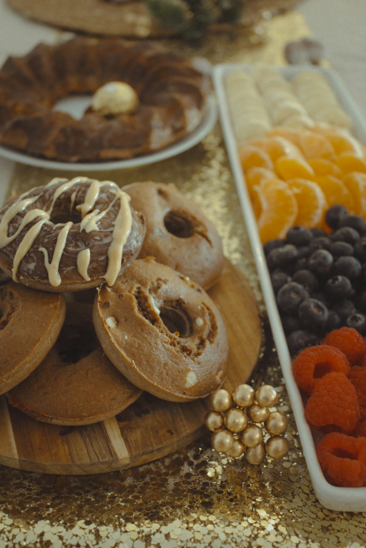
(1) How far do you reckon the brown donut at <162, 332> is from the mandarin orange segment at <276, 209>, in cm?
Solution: Looks like 15 centimetres.
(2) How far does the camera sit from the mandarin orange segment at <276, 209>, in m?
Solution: 0.46 metres from the camera.
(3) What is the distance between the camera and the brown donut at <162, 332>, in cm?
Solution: The depth is 35 centimetres.
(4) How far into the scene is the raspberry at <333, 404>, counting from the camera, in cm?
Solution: Its depth is about 33 centimetres.
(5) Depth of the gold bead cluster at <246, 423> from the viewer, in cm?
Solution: About 35 centimetres.
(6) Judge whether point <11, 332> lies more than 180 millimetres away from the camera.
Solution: Yes.
